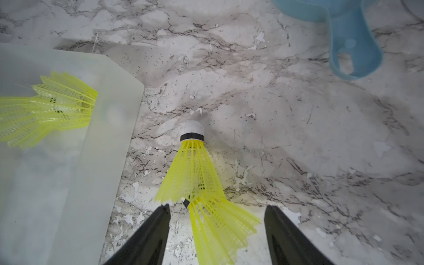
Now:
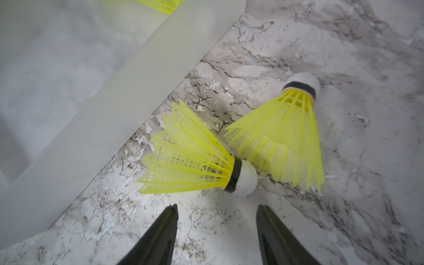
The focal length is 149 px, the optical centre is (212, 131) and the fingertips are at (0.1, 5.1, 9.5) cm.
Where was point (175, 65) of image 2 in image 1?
[111, 156]
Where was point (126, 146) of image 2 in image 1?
[109, 231]
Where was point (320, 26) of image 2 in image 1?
[196, 69]
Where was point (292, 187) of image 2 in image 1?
[229, 190]
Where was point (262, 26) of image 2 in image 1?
[161, 90]
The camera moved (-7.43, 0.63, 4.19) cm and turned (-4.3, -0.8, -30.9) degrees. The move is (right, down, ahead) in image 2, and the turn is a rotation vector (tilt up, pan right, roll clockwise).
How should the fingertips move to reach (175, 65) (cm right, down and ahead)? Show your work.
Same point in image 1: (111, 156)
Lens distortion: small
Without the rotation = (111, 156) rotated by (4.3, 0.8, 30.9) degrees = (118, 91)
Disparity in x = 118 − 175 = -57 px
Pixels from centre = 118 − 212 = -94 px
Depth = (focal length × move right − pixels from centre × move ahead) / disparity = (149 × (-7.43) − (-94) × 4.19) / (-57) = (-1107.07 − (-393.86)) / (-57) = -713.21 / (-57) = 12.5 cm
Right of the camera ≈ -3.2 cm
Down from the camera ≈ -5.2 cm
Offset = (right, down, depth) − fingertips = (-3.2, -5.2, 12.5) − (0.1, 5.1, 9.5) = (-3.3, -10.3, 3.0) cm
Between the fingers? no
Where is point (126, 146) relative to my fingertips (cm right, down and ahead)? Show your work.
Same point in image 1: (109, 231)
Lens distortion: small
Without the rotation = (109, 231) rotated by (4.3, 0.8, 30.9) degrees = (83, 153)
Disparity in x = 83 − 126 = -43 px
Pixels from centre = 83 − 212 = -129 px
Depth = (focal length × move right − pixels from centre × move ahead) / disparity = (149 × (-7.43) − (-129) × 4.19) / (-43) = (-1107.07 − (-540.51)) / (-43) = -566.56 / (-43) = 13.2 cm
Right of the camera ≈ -7.7 cm
Down from the camera ≈ 1.2 cm
Offset = (right, down, depth) − fingertips = (-7.7, 1.2, 13.2) − (0.1, 5.1, 9.5) = (-7.8, -3.9, 3.7) cm
Between the fingers? no
